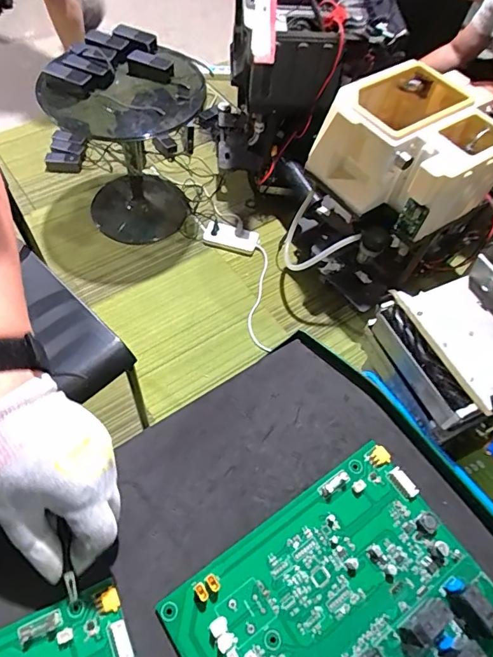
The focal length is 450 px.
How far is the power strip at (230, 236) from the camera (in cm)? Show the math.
Edge pixels: (203, 231), (256, 246)
True span ≈ 20.1 cm
Apparent span = √((256 - 203)² + (246 - 231)²) = 55 px
Distance from the camera = focal length × true span / apparent span = 450 × 20.1 / 55 = 164.5 cm
